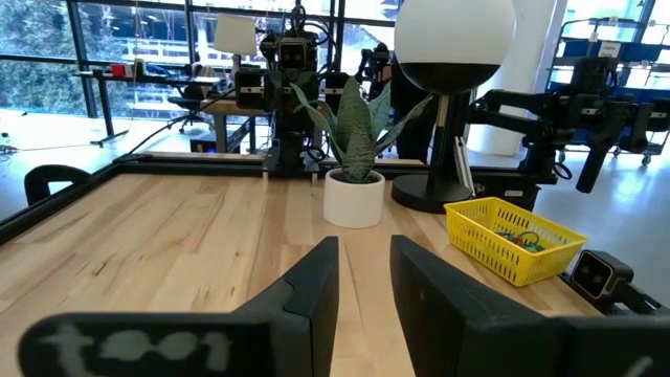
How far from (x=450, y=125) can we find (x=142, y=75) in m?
3.899

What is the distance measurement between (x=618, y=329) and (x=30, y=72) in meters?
5.027

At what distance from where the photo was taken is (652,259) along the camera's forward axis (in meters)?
2.158

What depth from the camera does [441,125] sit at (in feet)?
2.157

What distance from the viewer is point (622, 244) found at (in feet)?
7.639

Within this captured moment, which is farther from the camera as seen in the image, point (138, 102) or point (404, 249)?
point (138, 102)

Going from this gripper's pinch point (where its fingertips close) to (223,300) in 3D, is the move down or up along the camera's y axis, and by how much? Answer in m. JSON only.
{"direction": "down", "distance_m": 0.097}

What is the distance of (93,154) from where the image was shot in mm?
3511

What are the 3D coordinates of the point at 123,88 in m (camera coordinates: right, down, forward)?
(-2.439, -1.180, 3.824)

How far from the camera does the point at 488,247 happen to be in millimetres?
440

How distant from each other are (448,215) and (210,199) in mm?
412

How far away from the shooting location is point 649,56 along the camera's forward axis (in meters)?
3.445

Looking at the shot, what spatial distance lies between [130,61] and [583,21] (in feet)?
16.359

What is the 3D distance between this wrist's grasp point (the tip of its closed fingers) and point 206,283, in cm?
33.2

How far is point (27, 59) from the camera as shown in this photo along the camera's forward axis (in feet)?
11.679

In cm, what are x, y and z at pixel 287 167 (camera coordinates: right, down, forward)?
(-11.0, -5.5, 74.9)

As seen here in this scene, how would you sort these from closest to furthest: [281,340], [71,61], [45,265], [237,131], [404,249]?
[281,340]
[404,249]
[45,265]
[237,131]
[71,61]

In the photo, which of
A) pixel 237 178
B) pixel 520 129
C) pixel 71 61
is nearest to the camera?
pixel 237 178

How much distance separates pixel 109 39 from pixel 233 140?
2.400 m

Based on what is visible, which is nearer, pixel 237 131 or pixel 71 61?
pixel 237 131

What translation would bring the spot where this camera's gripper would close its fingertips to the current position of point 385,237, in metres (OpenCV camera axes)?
(0.064, 0.050, 0.413)

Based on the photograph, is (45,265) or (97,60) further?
(97,60)

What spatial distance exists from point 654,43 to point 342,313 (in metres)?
4.834

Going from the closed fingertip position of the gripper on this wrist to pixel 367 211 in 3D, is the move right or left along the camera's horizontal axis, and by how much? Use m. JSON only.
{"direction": "right", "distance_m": 0.039}

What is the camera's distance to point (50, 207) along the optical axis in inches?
20.56

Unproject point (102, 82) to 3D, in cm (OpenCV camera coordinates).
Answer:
(-257.4, -120.3, 367.3)

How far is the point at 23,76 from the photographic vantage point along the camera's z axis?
11.799ft
